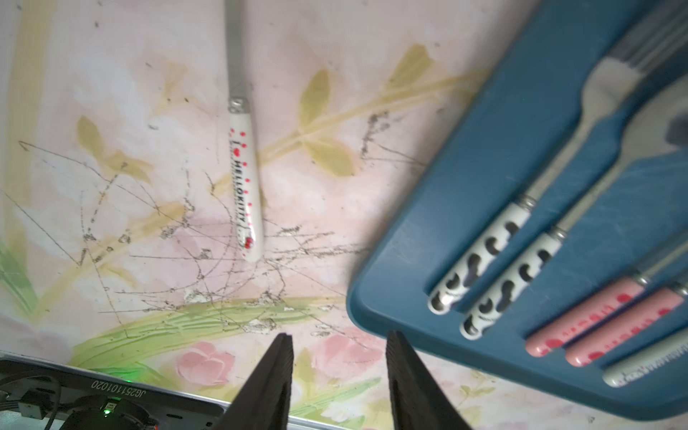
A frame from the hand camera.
Question: Viewing the camera frame correctly, on which side of the gripper is the matching white handle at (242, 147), left or right?
A) right
B) left
Answer: B)

Question: Would shifting the gripper to the left, as the camera sees it, shrink its sideways misalignment with the matching white handle?
A) no
B) yes
Answer: B)

